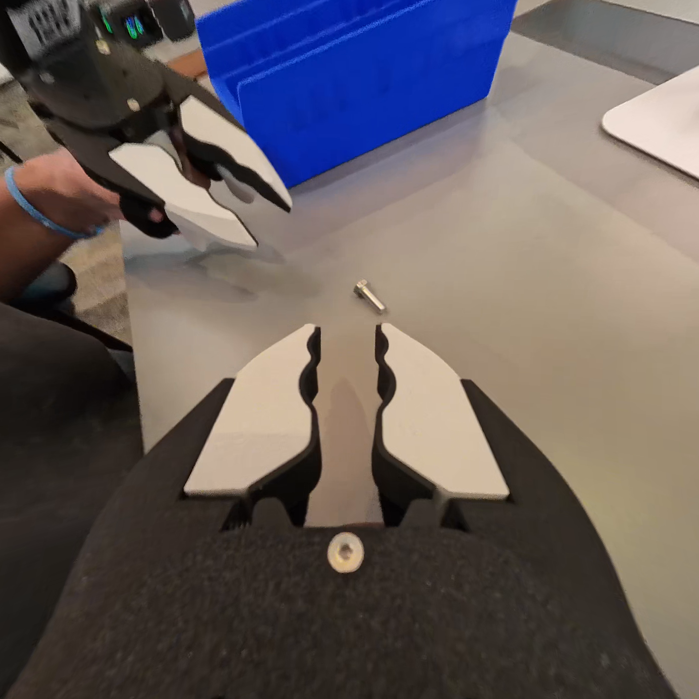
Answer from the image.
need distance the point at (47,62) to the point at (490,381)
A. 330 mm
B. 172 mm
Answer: A.
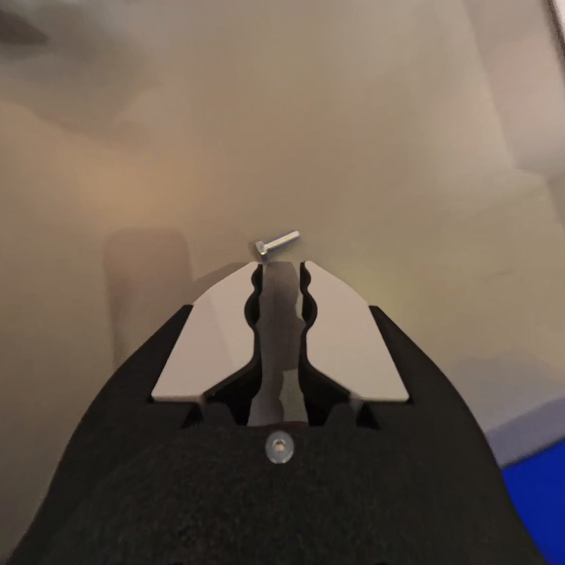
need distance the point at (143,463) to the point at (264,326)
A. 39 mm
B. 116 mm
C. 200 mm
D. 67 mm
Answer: B.
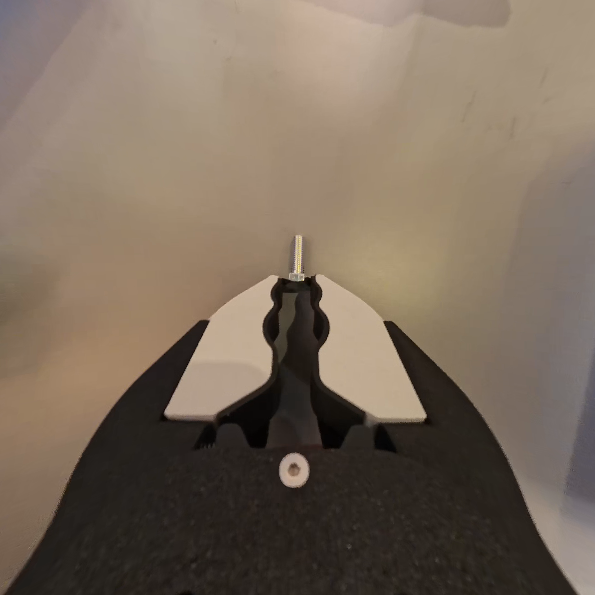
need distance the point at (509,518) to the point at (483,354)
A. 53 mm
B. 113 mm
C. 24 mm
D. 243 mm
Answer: B.
